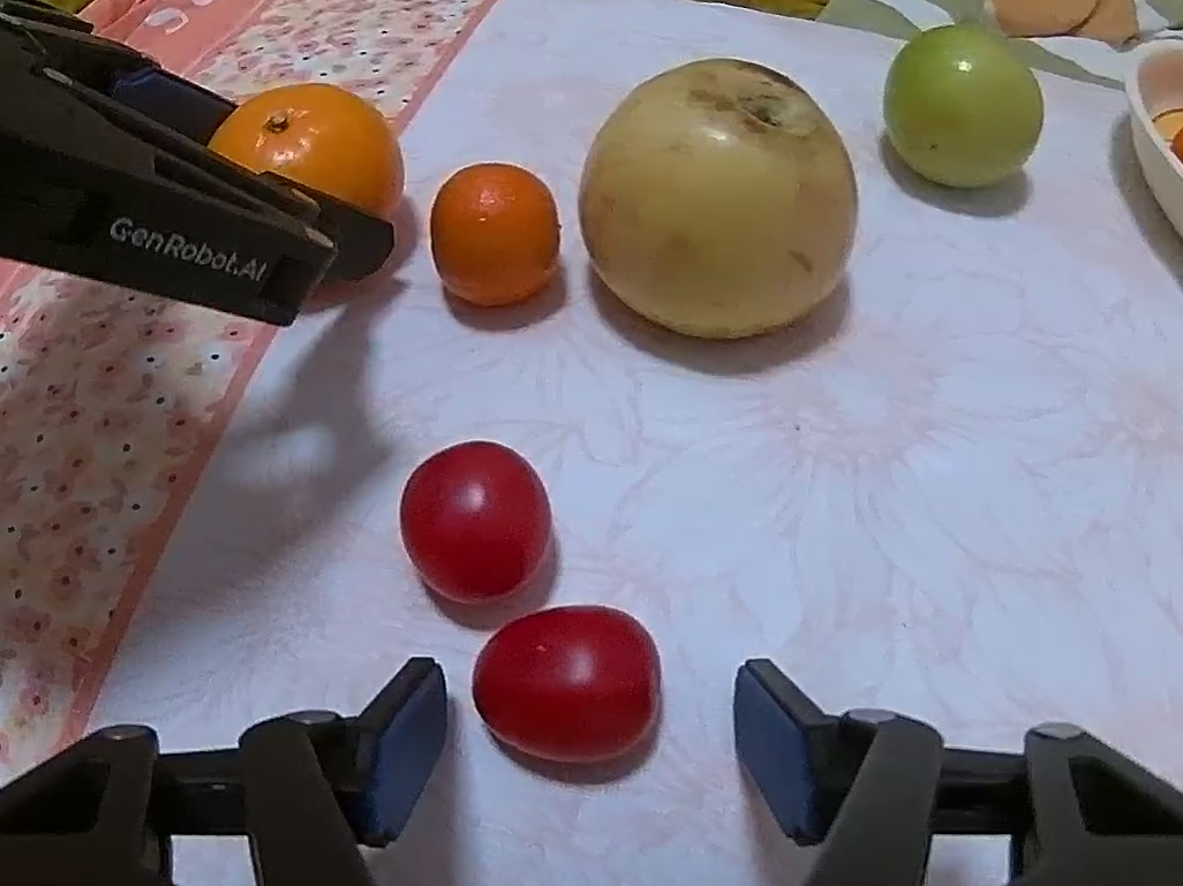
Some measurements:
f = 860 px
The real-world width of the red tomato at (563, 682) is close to 34 millimeters.
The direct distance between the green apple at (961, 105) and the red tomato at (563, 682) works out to 207 millimeters.
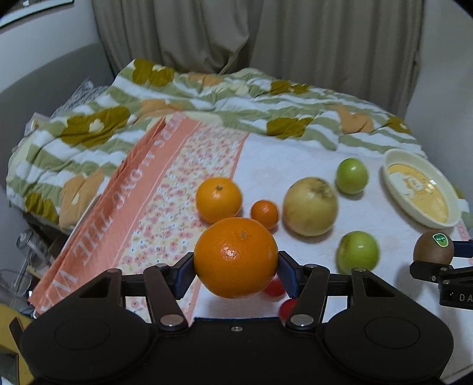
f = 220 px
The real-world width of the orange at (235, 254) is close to 53 millimeters.
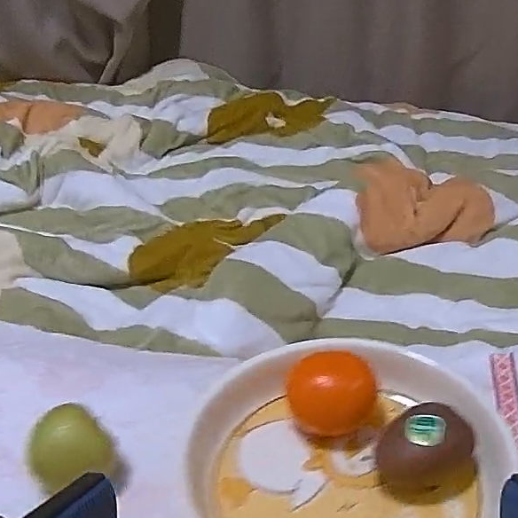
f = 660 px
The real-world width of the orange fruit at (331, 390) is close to 56 millimeters.
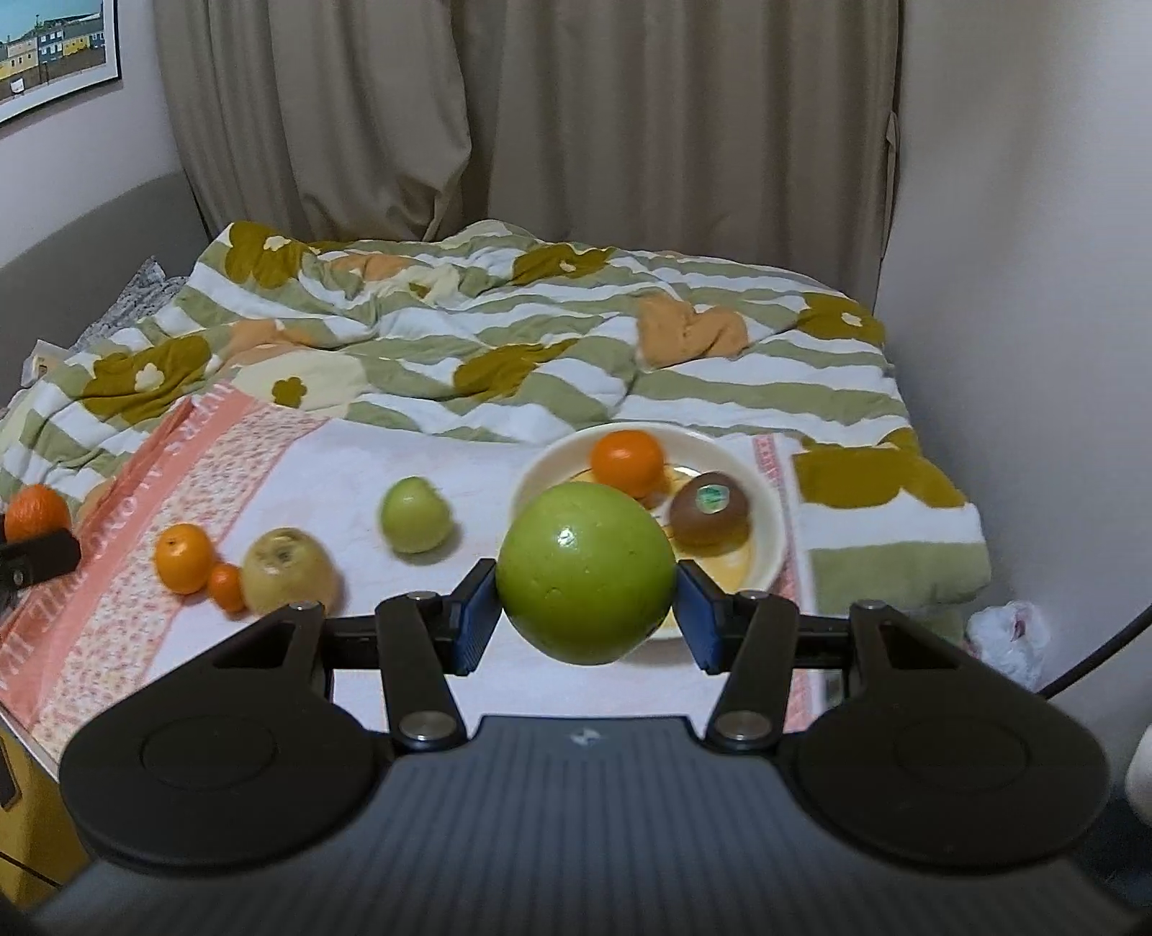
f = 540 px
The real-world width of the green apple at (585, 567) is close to 43 millimeters.
